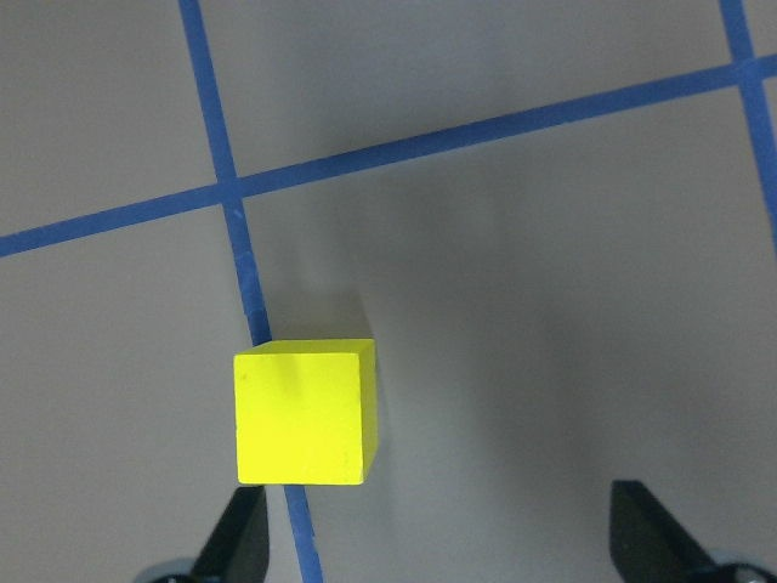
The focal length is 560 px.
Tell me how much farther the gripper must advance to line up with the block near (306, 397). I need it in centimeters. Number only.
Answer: 5
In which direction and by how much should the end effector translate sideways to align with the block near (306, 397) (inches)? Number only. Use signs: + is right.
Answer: -2
